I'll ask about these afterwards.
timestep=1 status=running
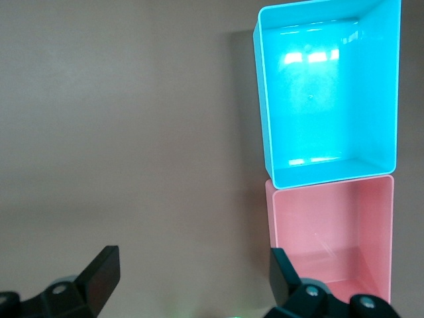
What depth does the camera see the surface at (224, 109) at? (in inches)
21 inches
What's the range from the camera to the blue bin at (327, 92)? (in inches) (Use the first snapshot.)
22 inches
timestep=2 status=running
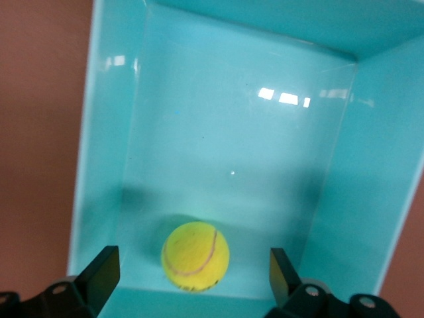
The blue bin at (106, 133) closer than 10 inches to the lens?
yes
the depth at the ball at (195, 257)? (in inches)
9 inches
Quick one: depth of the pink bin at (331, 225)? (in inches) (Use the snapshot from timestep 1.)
24 inches
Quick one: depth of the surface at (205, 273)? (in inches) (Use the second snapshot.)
9 inches
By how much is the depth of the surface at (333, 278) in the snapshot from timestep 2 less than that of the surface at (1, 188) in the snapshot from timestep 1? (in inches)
13 inches
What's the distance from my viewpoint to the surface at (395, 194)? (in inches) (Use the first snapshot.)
24 inches
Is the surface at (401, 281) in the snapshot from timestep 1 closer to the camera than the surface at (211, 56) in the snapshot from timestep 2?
no
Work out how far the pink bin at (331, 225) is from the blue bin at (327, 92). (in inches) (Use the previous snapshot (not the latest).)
12 inches
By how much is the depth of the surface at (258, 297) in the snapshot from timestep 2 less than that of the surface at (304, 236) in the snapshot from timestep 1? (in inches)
13 inches
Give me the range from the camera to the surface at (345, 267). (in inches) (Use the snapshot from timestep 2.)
9 inches
